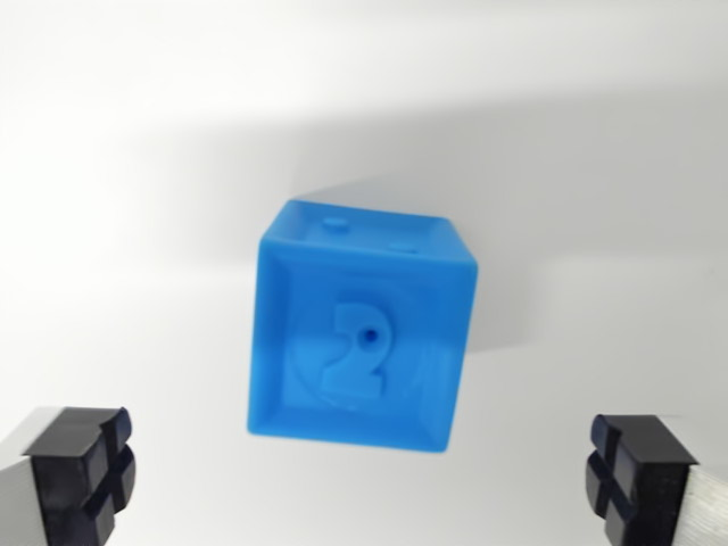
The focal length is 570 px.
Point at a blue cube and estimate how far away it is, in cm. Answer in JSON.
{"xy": [365, 295], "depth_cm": 14.3}
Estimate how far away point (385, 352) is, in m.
0.15
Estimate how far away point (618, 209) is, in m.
0.19
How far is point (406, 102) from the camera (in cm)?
17.7
